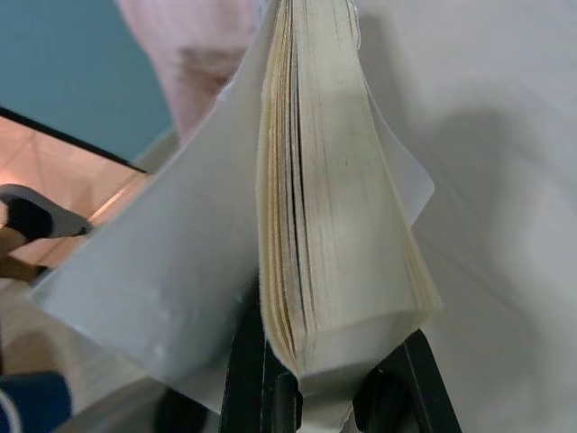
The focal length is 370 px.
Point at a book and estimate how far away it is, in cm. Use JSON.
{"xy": [347, 289], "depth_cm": 5.9}
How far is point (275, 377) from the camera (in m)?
0.06
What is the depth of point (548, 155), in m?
0.19
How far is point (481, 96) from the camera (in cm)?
21.2
